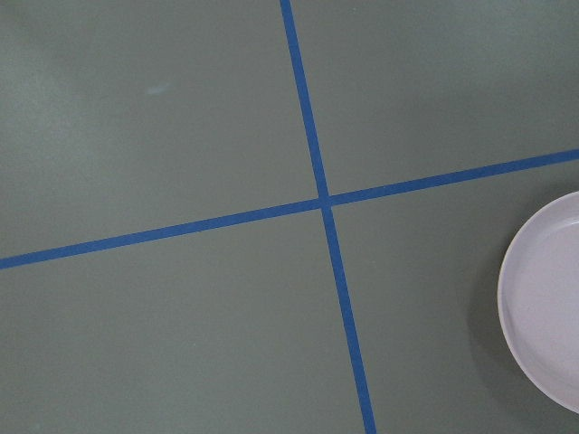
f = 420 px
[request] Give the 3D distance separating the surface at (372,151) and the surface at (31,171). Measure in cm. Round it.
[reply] 33
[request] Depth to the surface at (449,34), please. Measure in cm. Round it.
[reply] 41
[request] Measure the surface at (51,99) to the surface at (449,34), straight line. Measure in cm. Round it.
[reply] 40
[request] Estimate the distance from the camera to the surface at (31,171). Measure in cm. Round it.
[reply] 41
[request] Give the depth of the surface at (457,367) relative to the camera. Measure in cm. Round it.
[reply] 38
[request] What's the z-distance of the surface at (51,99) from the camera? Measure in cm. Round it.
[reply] 42
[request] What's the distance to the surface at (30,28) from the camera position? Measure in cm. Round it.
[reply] 43
